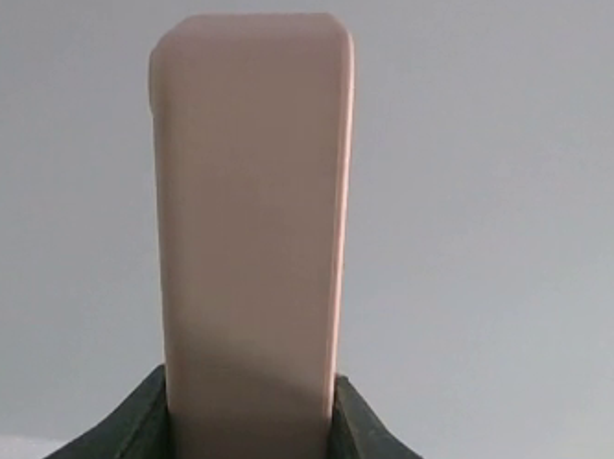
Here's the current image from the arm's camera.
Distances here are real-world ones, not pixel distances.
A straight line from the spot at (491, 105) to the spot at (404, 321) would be 0.183m long.
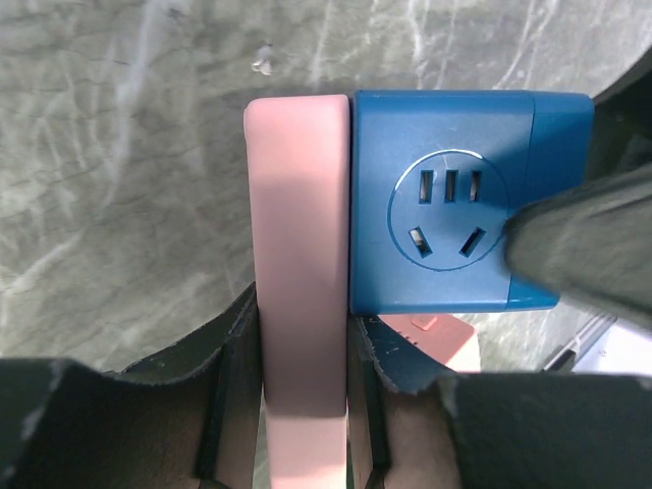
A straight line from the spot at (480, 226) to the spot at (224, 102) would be 0.107m long.
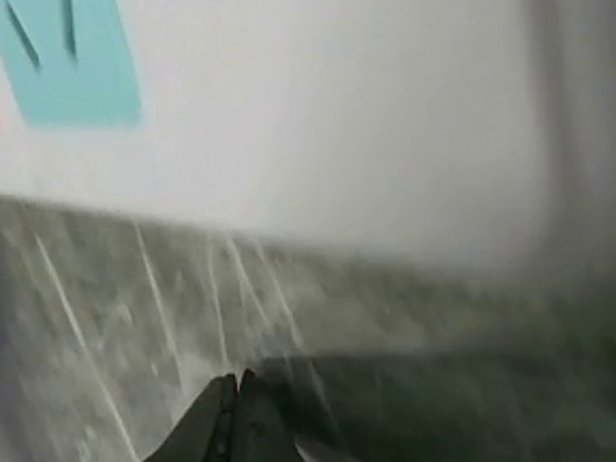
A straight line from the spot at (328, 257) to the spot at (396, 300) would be 0.013m long.
